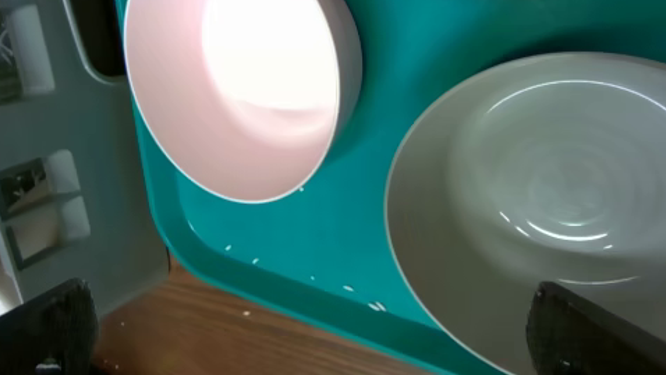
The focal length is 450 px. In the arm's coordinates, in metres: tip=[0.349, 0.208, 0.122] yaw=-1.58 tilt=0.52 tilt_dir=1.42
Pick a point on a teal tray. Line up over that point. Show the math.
Teal tray: pixel (662, 6)
Going straight down, the gripper lands at: (434, 156)
Gap right in the image ≈ 0.062 m
Gap up in the image ≈ 0.056 m
Image right, in the arm's axes = (cos(yaw), sin(yaw)) = (cos(-1.58), sin(-1.58)) = (-0.009, -1.000)
Image up, in the arm's axes = (-sin(yaw), cos(yaw)) = (1.000, -0.009)
Move = gap right * image right + gap up * image up = 0.062 * (-0.009, -1.000) + 0.056 * (1.000, -0.009) = (0.055, -0.063) m
Target = tip + move = (0.349, 0.208) + (0.055, -0.063) = (0.404, 0.145) m
Distance to move = sqrt(0.055^2 + (-0.063)^2) = 0.084 m
Lined up before moving (within 0.02 m)? 0.084 >= 0.02, so no
